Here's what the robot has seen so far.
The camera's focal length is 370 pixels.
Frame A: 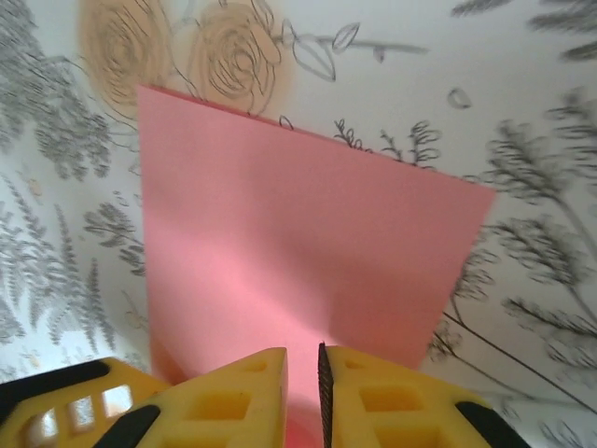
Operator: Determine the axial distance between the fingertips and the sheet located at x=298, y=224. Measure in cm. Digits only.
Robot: 1.5
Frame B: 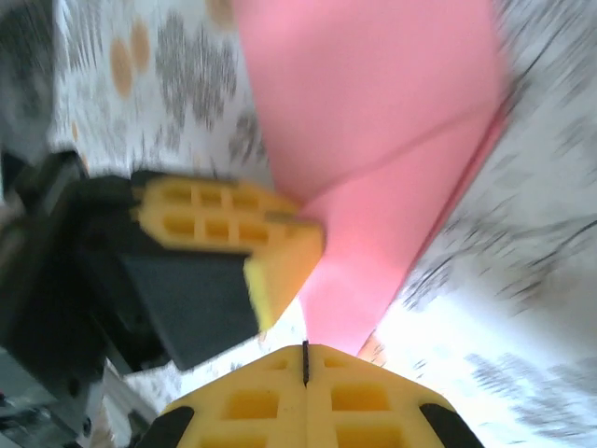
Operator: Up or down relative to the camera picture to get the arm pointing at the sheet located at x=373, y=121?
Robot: up
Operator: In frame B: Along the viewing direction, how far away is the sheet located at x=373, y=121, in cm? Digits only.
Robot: 11.6
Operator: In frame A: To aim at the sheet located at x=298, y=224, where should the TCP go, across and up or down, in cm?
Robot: 0.2 to the left and 3.2 up
